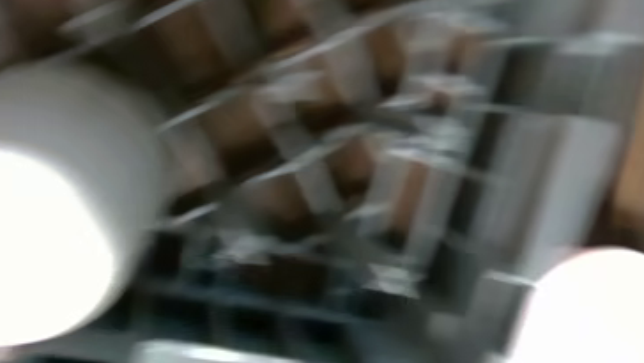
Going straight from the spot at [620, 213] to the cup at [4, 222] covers 30.9cm.
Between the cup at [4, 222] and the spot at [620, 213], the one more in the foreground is the cup at [4, 222].
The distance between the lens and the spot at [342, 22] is 26.4cm.
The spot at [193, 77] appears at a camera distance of 25.5cm.
